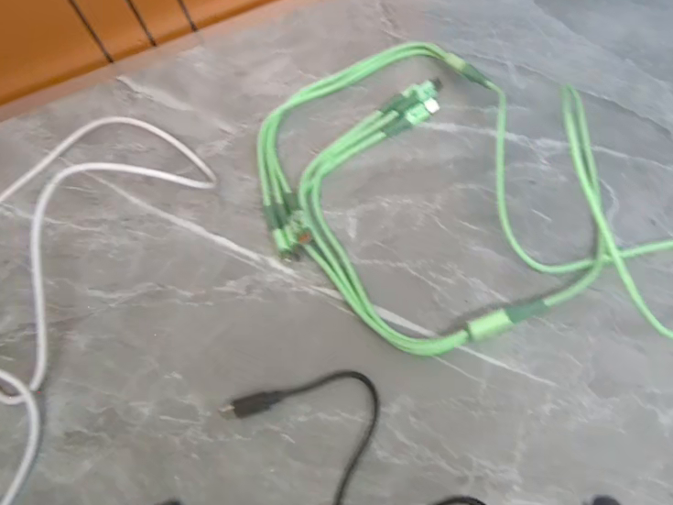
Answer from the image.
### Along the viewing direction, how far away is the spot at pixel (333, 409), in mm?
Roughly 313mm from the viewpoint.

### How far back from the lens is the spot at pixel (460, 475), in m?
About 0.284m.

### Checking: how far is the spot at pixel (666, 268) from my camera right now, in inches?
Maybe 11.9in.

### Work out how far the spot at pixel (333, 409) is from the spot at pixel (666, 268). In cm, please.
About 18.0cm.

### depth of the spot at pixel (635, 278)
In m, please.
Looks like 0.304m.

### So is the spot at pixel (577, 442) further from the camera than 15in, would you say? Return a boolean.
False

